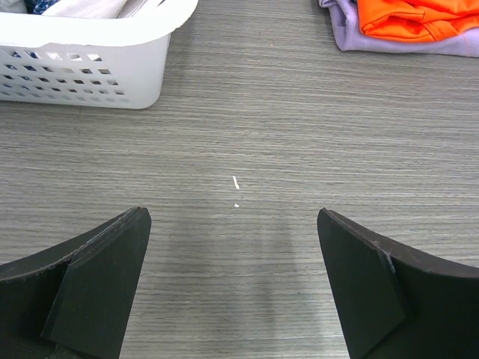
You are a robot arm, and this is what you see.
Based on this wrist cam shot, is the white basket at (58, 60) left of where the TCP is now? yes
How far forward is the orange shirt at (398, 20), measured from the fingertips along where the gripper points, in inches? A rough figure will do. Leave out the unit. 7
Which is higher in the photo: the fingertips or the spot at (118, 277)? the fingertips
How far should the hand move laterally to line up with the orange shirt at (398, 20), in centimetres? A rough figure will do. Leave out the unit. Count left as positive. -14
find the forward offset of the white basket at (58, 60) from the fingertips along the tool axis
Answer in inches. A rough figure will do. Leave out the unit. 3
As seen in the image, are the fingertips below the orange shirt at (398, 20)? yes
